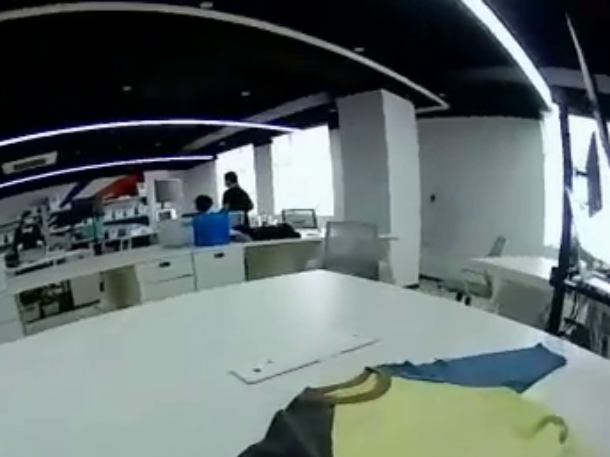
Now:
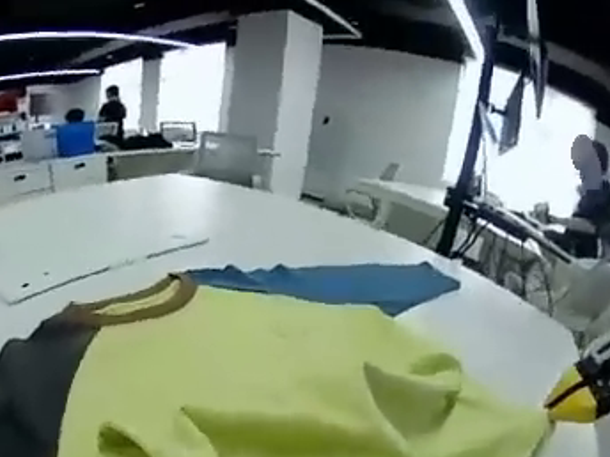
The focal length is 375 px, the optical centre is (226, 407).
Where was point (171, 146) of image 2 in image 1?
[299, 235]
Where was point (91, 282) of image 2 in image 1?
[309, 371]
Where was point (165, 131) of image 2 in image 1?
[287, 218]
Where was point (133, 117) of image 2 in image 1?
[255, 204]
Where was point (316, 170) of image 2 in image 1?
[430, 250]
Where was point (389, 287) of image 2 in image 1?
[515, 369]
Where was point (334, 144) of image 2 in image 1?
[442, 221]
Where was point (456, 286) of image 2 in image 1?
[564, 362]
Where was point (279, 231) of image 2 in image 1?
[427, 327]
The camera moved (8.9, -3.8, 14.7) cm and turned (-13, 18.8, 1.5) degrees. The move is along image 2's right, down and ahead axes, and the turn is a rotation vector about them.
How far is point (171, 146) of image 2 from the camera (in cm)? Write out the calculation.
Same point in image 1: (299, 235)
Lens distortion: too large to triangulate
Depth by eye ~ 232.7 cm
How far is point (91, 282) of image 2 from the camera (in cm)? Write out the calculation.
Same point in image 1: (309, 371)
Lens distortion: too large to triangulate
Depth by eye ~ 37.7 cm
